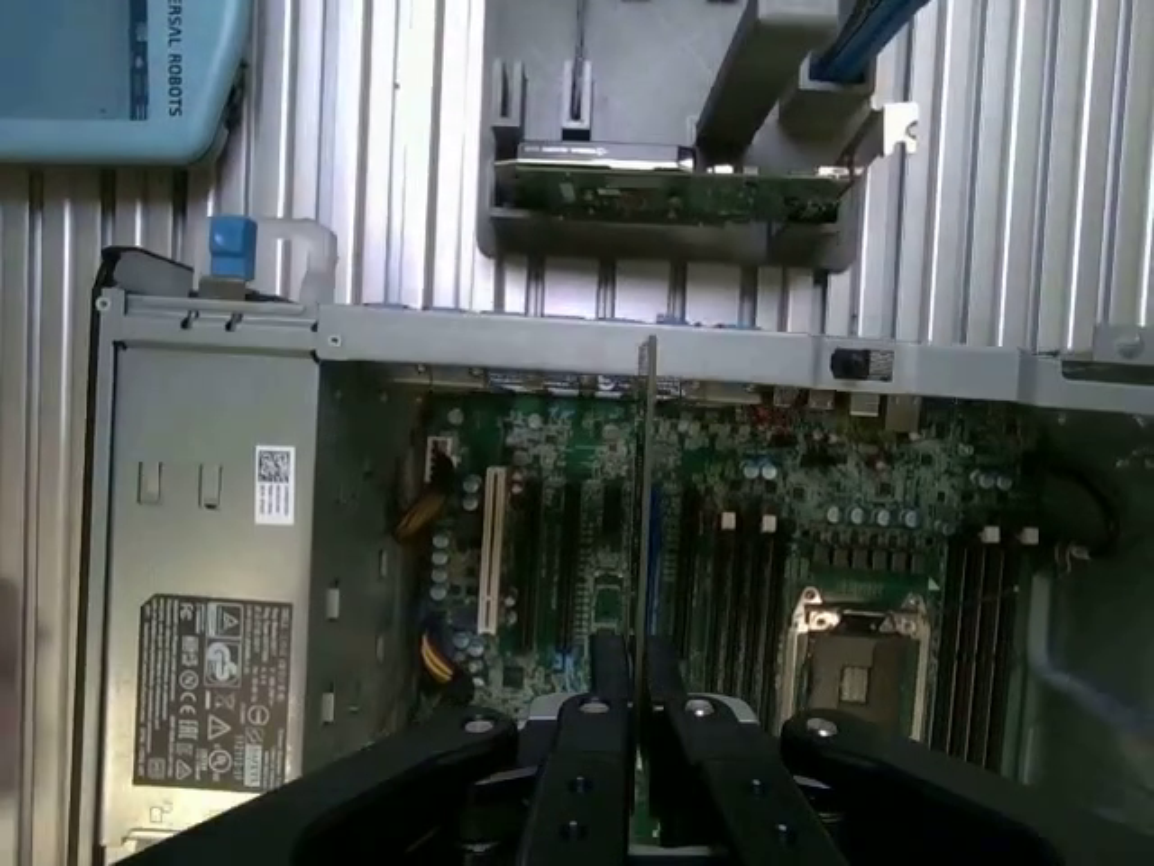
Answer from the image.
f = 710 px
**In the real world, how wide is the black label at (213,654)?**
about 48mm

